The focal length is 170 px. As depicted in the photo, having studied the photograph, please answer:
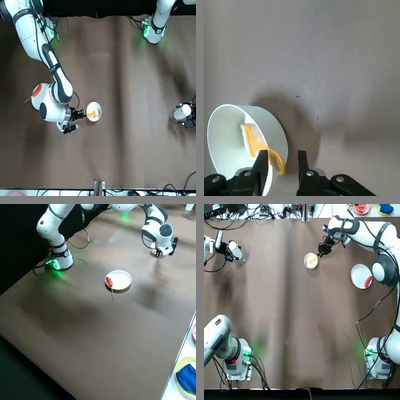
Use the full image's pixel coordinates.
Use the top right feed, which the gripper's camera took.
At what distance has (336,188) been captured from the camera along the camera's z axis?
0.322 ft

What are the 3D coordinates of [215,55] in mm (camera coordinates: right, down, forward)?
(-135, -66, 262)

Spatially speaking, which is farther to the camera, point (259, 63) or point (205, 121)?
point (205, 121)

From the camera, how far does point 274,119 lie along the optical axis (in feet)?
0.67

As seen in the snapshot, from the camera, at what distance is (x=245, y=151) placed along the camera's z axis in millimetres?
245

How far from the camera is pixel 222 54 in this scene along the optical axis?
0.828 feet

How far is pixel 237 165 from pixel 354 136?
0.17 m

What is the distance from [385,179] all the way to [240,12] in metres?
0.25

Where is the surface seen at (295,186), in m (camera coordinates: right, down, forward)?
(-0.009, 0.111, 0.216)

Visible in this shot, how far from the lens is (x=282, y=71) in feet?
0.65

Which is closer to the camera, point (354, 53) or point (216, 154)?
point (354, 53)

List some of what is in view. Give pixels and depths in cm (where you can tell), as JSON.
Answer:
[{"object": "oil brush", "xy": [260, 147]}, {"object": "bowl", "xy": [225, 142], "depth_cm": 23.8}]

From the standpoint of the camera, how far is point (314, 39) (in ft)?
0.56

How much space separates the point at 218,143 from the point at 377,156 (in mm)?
199

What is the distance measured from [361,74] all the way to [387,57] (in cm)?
2.3

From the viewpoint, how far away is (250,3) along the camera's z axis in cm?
20.8

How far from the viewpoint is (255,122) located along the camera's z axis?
169 mm
